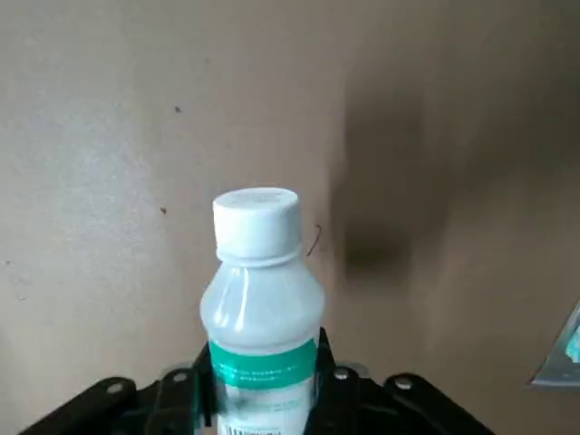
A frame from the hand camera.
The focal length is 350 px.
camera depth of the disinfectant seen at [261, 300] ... 0.107m
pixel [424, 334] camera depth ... 0.212m
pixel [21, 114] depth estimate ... 0.176m
